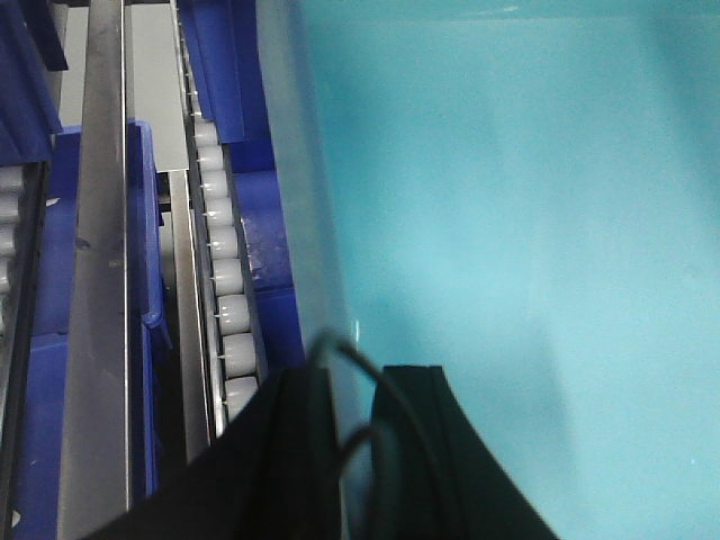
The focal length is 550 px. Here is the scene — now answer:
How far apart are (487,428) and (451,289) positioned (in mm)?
55

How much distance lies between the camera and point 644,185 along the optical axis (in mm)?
222

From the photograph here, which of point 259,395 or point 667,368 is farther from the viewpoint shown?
point 667,368

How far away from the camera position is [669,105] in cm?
23.0

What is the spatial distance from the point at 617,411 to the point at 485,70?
0.140 meters

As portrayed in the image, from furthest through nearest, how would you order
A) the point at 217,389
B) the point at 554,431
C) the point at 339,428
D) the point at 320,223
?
the point at 217,389
the point at 554,431
the point at 320,223
the point at 339,428

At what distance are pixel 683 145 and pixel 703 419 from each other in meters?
0.107

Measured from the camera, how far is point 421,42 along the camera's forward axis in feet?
0.761

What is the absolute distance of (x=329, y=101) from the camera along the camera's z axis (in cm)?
24.3

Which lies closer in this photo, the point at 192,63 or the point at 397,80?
the point at 397,80

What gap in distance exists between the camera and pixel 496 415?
0.216 m

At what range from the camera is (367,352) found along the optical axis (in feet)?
0.759

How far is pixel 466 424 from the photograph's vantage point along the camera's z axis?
9.1 centimetres

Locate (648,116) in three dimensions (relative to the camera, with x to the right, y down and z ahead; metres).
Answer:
(0.122, -0.052, 0.227)

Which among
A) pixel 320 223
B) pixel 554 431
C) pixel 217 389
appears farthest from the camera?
pixel 217 389

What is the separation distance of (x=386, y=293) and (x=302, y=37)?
0.358ft

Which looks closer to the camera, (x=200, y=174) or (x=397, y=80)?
(x=397, y=80)

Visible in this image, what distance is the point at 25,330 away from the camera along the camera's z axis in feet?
1.416

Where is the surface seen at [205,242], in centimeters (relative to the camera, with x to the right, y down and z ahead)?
(-11.7, -0.3, 46.7)

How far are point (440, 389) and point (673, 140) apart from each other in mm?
185

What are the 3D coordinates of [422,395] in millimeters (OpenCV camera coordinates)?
(14, 26, 99)

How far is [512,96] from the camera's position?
0.220 meters

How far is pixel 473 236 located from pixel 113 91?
40.8 centimetres
